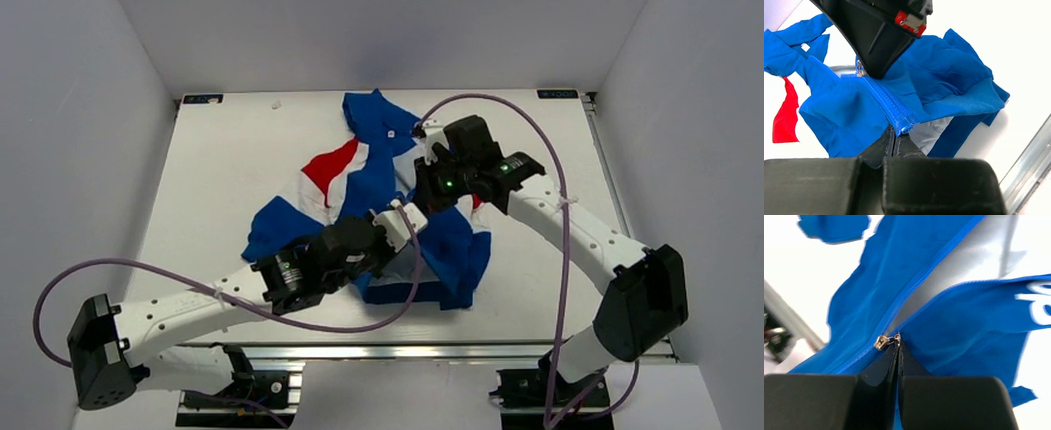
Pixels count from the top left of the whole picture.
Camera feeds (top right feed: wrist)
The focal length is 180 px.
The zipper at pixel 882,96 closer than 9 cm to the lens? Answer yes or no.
No
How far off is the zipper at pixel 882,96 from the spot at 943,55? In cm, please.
18.7 cm
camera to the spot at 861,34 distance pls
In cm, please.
14.3 cm
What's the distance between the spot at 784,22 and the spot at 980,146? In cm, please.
63.4 cm
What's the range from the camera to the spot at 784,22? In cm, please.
52.6 cm
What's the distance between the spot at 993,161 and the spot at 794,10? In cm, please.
66.2 cm
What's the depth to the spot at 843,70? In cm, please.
40.4 cm
